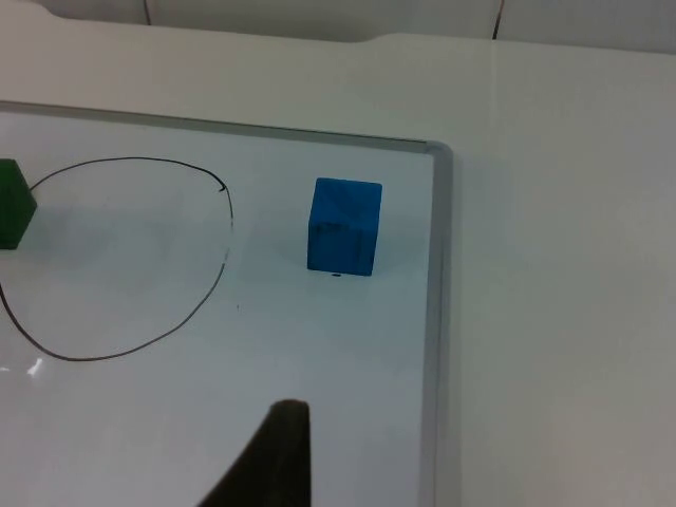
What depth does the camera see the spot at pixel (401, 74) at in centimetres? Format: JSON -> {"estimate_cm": 66.2}
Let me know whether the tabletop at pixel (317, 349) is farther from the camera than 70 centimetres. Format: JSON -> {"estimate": false}
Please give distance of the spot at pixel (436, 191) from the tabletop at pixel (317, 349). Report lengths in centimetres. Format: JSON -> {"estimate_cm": 18.8}
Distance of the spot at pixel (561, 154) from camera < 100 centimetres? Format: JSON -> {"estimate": true}
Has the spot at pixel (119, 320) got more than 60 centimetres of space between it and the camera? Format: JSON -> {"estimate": false}
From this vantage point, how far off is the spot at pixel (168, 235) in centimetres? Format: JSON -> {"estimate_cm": 50.5}
